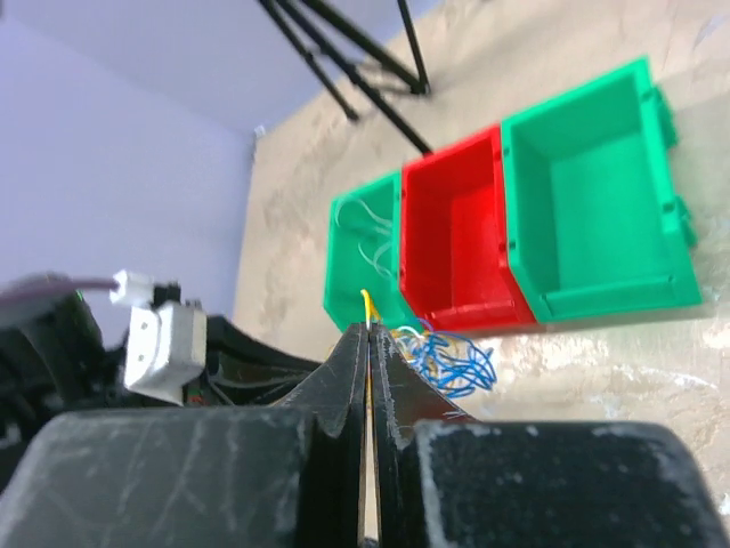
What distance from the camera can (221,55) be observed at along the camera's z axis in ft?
2.644

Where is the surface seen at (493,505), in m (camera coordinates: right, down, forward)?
(0.008, 0.015, 0.029)

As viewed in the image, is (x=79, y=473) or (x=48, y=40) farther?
(x=48, y=40)

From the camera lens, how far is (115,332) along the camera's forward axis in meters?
0.775

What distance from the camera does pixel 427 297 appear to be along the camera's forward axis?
1.525 ft

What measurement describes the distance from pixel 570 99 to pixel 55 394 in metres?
0.448

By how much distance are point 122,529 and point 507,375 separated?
434 mm

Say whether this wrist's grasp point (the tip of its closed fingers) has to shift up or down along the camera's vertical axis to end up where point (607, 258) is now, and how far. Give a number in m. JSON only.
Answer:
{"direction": "up", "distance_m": 0.037}

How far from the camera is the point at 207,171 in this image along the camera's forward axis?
951mm

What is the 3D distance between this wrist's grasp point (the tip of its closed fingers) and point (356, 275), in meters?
0.417

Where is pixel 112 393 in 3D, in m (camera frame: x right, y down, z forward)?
(-0.186, 0.080, 0.316)

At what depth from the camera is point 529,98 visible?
1.603 ft

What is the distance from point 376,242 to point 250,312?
1.091 ft

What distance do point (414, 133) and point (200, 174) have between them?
0.605m

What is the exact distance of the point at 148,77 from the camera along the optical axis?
867 millimetres

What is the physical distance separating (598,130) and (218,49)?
0.684m

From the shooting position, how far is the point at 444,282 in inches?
19.26

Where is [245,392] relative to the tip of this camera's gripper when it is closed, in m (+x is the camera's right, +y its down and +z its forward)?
(-0.094, 0.065, 0.183)

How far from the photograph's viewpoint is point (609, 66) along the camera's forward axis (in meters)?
0.430

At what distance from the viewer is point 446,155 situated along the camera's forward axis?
450mm

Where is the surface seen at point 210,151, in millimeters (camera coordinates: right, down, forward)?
(-354, -281, 968)

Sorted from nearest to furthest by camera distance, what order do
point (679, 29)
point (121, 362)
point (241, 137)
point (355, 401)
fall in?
point (355, 401) → point (121, 362) → point (679, 29) → point (241, 137)

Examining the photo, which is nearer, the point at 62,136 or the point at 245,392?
the point at 245,392

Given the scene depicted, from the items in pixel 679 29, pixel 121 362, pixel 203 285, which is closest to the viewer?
pixel 121 362

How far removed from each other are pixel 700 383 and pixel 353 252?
378mm

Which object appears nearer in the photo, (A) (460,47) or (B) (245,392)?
(B) (245,392)

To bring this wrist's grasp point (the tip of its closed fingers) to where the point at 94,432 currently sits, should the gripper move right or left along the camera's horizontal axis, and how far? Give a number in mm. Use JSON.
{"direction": "left", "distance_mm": 19}
